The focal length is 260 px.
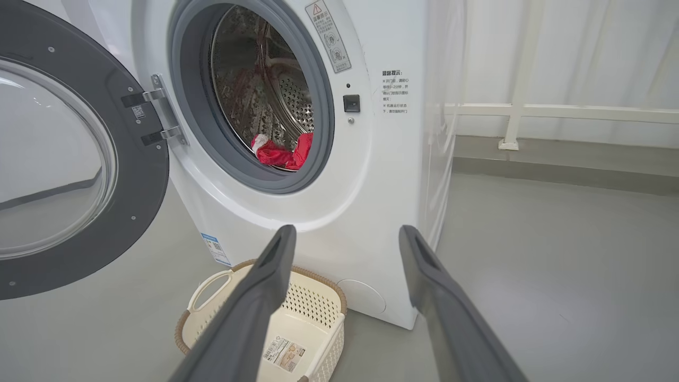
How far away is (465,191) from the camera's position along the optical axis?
3.304 feet

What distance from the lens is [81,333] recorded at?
26.39 inches

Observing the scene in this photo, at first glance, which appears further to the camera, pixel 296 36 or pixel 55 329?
pixel 55 329

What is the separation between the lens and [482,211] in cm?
89.1

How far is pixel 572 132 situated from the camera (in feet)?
3.598

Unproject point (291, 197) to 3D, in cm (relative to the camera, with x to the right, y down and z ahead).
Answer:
(-9.2, -3.0, 50.7)

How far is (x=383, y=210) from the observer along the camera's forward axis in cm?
39.7

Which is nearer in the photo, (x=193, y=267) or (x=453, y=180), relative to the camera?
(x=193, y=267)

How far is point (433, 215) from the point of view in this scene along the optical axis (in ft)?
1.752

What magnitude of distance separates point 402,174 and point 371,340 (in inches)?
15.58

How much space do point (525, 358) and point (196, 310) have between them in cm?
65.8

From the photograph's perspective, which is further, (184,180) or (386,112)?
(184,180)

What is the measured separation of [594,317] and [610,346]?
0.225ft

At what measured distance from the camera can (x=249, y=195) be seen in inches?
22.16

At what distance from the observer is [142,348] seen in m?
0.615

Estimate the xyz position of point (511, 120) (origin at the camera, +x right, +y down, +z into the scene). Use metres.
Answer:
(0.708, -0.379, 1.052)

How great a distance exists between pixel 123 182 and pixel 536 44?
1297 millimetres

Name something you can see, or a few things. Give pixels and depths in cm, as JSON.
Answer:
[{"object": "washing machine", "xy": [371, 180], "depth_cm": 37.6}, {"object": "low white rail", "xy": [556, 113], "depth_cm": 97.8}]
